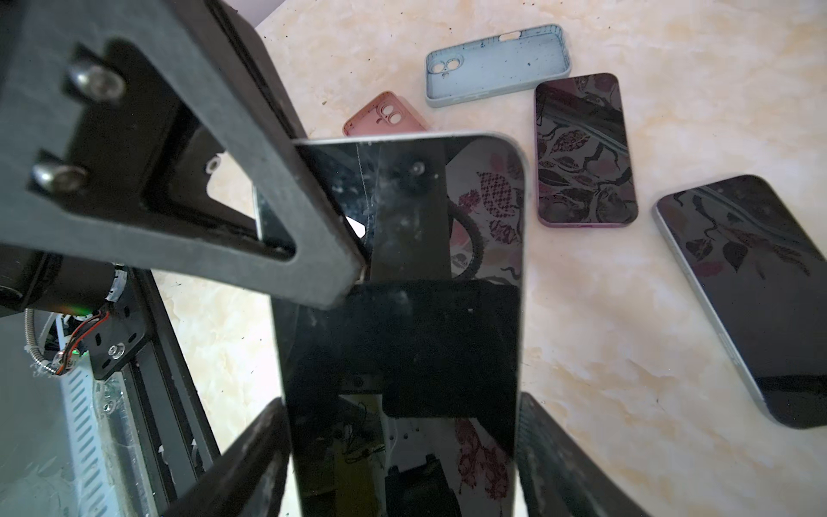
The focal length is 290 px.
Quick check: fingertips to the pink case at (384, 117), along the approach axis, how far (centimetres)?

It's 30.4cm.

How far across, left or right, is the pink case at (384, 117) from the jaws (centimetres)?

Roughly 1.5cm left.

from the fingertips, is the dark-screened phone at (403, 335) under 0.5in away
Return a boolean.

False

